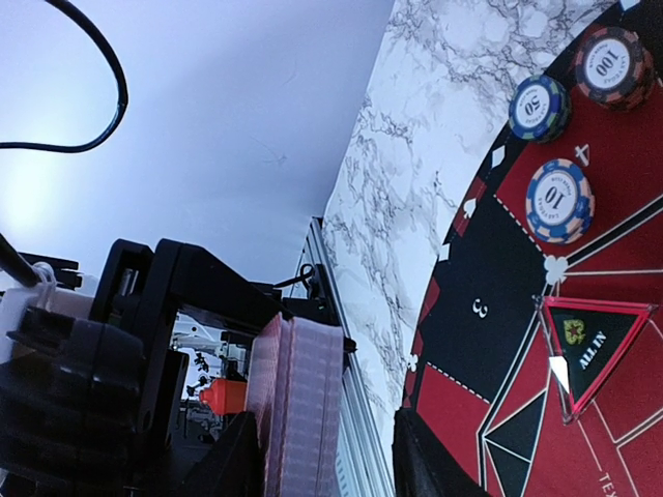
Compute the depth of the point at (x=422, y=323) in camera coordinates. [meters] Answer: 0.277
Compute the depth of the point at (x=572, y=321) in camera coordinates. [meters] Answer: 0.140
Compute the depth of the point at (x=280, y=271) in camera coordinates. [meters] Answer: 0.748
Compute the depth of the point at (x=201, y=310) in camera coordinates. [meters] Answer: 0.122
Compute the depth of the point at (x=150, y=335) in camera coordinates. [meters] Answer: 0.106
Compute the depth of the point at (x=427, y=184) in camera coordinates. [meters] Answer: 0.300
